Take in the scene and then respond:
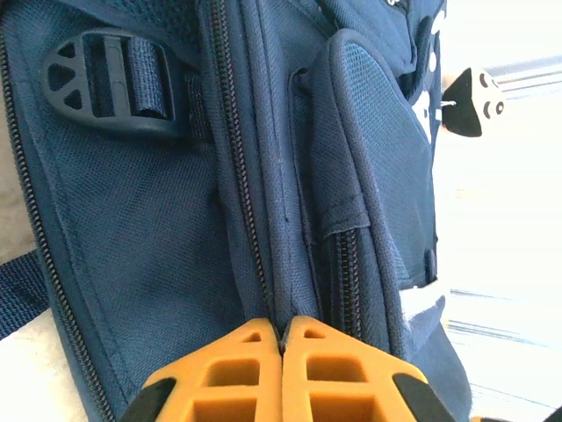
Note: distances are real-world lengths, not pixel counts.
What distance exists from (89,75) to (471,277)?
2.627 feet

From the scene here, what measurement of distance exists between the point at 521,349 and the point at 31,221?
2.669ft

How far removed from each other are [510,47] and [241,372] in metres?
0.916

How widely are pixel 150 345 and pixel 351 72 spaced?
0.122 metres

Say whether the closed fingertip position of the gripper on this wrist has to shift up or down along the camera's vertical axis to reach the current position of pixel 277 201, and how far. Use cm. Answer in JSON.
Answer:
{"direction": "up", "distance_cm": 3.6}

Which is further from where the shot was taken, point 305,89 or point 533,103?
point 533,103

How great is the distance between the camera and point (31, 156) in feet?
0.381

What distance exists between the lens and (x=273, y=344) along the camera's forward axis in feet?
0.248

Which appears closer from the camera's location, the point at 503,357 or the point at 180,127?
the point at 180,127

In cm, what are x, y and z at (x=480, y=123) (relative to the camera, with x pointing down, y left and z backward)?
(-14.5, -34.6, -57.7)

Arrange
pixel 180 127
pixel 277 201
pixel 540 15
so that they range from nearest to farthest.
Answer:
pixel 277 201
pixel 180 127
pixel 540 15

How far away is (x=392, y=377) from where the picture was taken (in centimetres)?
6.2

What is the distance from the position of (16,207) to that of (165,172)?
2.09 inches

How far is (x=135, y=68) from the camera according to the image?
11.9cm

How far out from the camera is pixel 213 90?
0.330 ft

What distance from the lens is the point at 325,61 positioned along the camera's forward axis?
109 millimetres

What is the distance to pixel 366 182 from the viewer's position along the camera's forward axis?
0.328ft

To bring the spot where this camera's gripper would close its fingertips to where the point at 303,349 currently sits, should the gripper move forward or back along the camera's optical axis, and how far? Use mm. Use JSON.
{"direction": "back", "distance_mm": 21}

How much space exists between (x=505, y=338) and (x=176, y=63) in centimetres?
79.3

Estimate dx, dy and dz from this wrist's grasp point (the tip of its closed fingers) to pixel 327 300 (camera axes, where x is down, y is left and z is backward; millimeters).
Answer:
(-6, -15, -13)

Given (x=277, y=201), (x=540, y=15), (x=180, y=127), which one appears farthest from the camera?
(x=540, y=15)

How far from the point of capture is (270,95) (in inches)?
3.79

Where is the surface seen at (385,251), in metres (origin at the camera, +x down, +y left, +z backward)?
(0.012, -0.031, -0.098)

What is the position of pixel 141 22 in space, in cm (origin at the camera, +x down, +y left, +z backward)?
(-6.9, 5.1, -12.6)

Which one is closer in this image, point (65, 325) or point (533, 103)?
point (65, 325)

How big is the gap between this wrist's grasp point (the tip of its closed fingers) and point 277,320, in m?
0.004

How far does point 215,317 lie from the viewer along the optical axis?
137 mm
